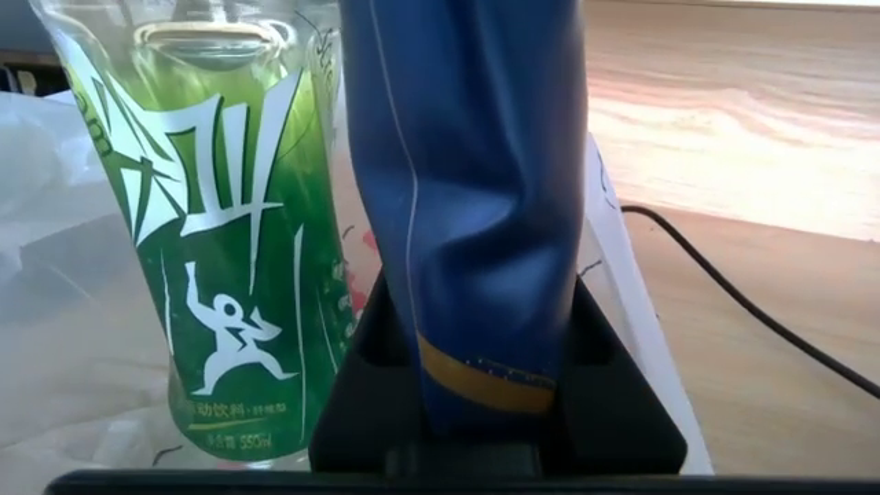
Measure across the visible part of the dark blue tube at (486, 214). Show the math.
Actual size ≈ 2.8 cm
Edge pixels: (371, 219), (582, 210)
Size in the image = sqrt((582 - 371)^2 + (219 - 210)^2) = 211 px
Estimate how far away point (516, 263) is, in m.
0.058
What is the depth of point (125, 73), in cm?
10.0
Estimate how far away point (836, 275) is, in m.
0.340
